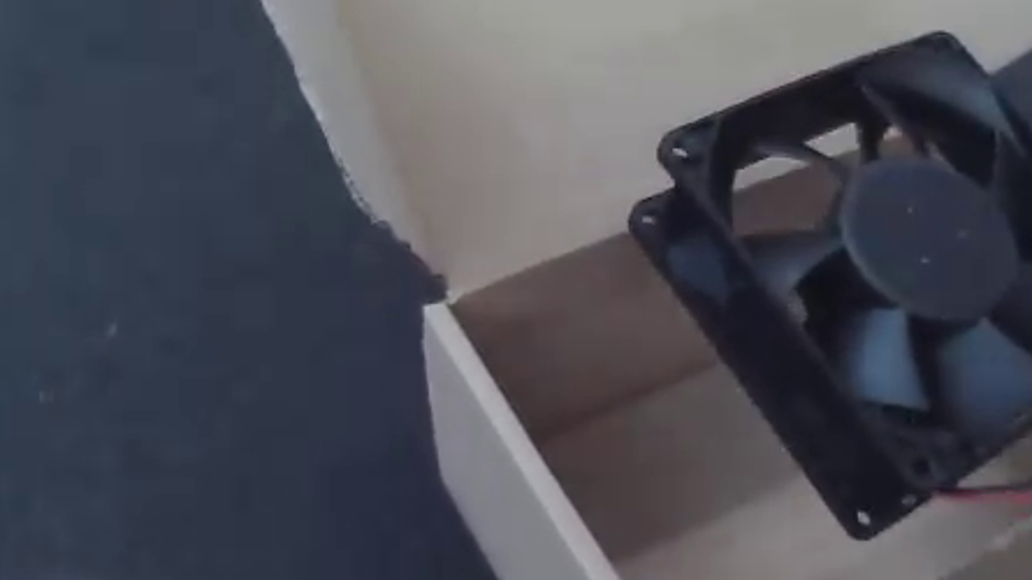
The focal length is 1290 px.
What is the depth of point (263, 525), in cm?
38.3
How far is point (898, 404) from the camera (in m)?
0.27
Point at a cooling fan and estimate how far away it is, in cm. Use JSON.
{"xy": [917, 319], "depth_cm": 26.5}
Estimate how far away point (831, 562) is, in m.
0.40
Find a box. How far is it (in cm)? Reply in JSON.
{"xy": [499, 17], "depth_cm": 32.9}
